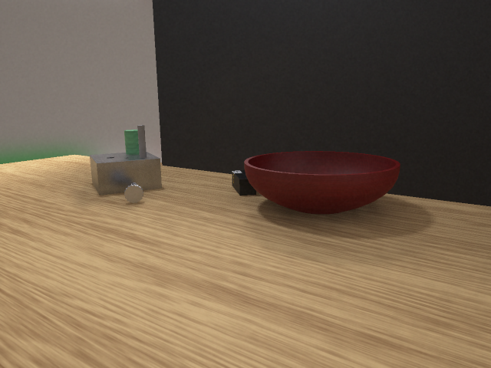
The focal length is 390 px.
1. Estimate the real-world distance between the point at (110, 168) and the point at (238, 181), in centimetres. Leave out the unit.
18.1
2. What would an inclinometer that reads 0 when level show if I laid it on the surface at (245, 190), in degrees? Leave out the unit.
89
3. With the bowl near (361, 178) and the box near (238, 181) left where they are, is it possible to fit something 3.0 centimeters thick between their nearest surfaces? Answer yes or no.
No.
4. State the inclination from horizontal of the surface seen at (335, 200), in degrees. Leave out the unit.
51
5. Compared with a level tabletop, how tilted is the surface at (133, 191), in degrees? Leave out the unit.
90
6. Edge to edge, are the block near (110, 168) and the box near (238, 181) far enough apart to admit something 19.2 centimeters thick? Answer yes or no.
No.
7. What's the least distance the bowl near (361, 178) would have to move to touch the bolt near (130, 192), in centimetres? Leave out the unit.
13.8
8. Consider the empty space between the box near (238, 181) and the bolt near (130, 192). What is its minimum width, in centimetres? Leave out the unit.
12.8
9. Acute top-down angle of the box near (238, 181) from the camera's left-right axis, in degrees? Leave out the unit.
79
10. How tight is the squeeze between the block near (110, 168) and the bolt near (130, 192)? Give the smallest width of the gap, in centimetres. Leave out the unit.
1.4
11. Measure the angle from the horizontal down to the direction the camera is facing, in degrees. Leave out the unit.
12
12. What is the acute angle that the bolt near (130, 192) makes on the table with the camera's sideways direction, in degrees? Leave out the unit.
75
